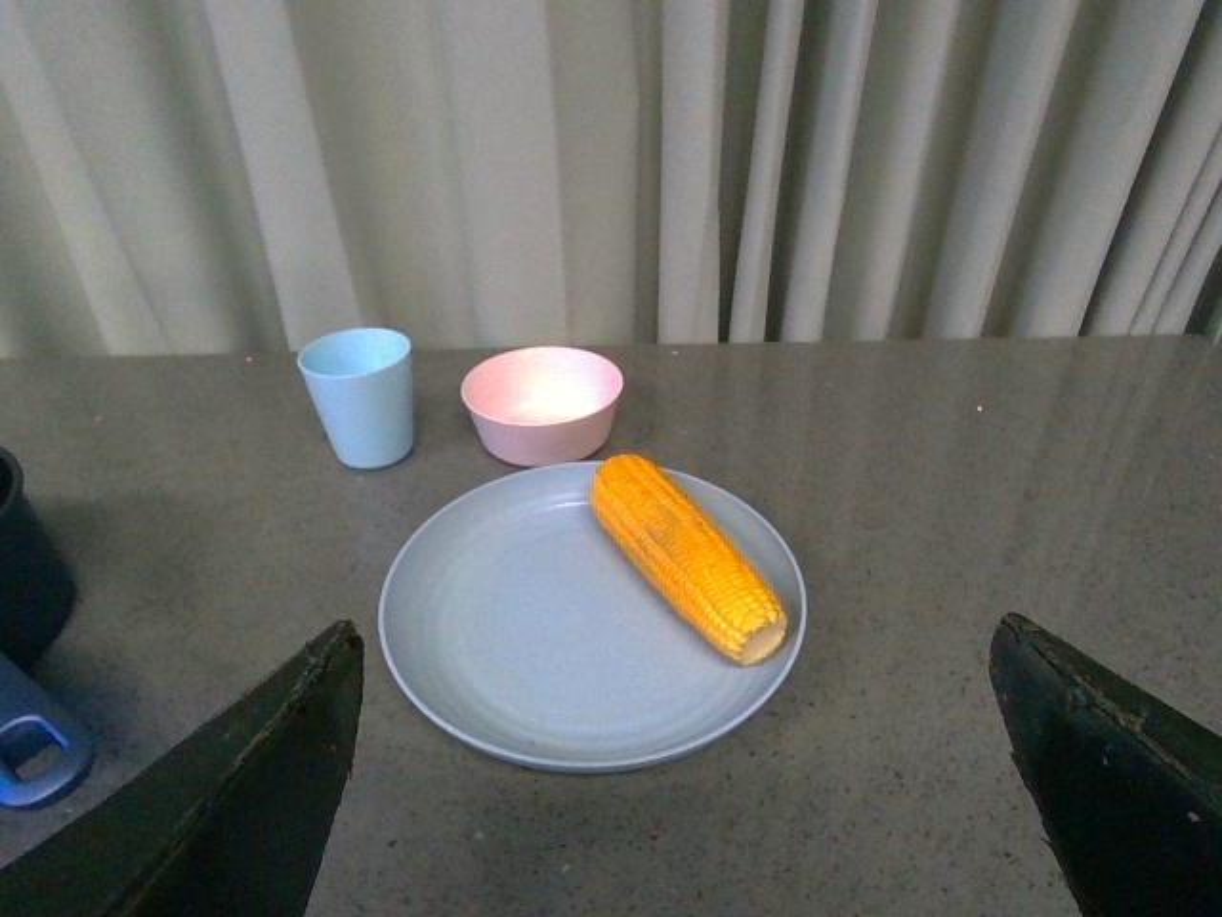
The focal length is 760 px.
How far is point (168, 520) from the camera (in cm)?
51.3
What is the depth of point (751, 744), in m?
0.360
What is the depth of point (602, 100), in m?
0.621
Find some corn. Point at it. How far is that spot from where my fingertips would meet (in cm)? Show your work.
Where the fingertips would meet: pixel (671, 638), depth ~ 10.0 cm
Corn: pixel (669, 535), depth ~ 41.7 cm
Ahead = object depth - fingertip depth = 41.7 - 10.0 = 31.7 cm
Right of the fingertips ~ 2.4 cm
Down from the fingertips ~ 1.5 cm
Total distance = sqrt(ahead**2 + right**2 + down**2) = sqrt(31.7**2 + 2.4**2 + 1.5**2) = 31.8 cm
